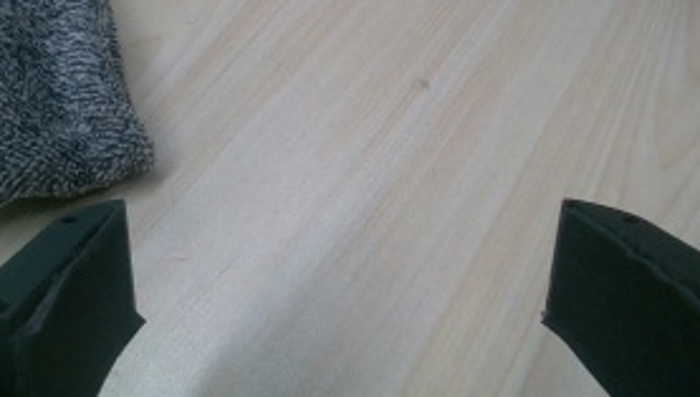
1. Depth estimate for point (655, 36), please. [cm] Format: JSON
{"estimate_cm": 21.8}
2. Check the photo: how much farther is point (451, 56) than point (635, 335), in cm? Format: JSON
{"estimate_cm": 11.9}
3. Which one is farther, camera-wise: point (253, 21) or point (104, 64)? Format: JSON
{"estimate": "point (253, 21)"}
